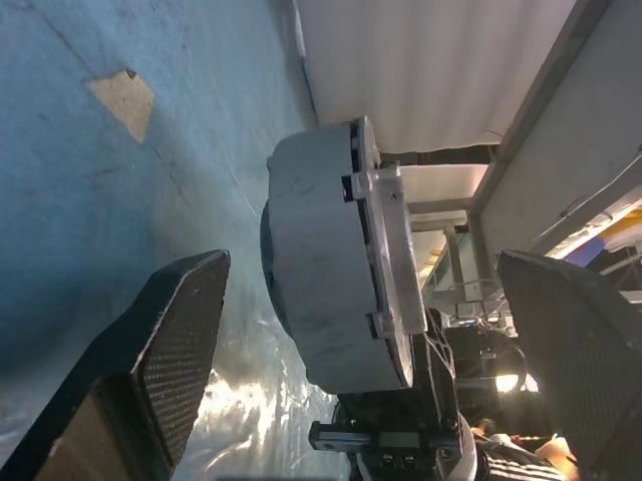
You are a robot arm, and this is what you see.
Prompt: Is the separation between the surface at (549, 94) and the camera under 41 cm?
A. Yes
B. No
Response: B

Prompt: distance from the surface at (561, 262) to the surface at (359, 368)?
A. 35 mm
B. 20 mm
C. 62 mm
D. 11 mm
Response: C

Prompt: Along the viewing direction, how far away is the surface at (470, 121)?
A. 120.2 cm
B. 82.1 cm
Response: B

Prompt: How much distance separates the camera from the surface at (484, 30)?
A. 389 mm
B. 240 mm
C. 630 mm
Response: C

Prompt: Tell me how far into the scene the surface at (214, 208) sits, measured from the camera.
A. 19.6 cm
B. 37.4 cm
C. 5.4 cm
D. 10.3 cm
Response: A

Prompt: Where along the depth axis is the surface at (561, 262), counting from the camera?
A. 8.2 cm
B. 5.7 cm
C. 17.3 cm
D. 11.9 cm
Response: A

